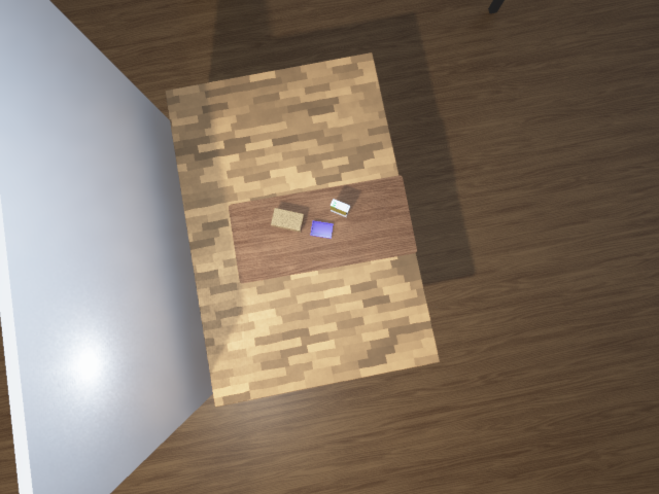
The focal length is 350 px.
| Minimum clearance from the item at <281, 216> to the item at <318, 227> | 3.0 cm |
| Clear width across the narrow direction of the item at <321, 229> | 4.3 cm |
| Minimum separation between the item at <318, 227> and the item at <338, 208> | 3.8 cm |
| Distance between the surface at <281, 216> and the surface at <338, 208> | 18.3 cm |
